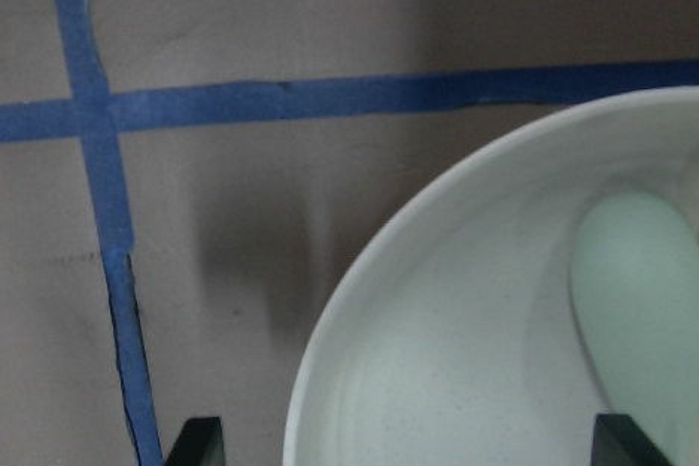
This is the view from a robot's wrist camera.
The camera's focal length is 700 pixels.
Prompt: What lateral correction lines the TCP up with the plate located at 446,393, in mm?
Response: Right 14 mm.

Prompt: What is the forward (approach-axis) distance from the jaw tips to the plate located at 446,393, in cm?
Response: 4.8 cm.

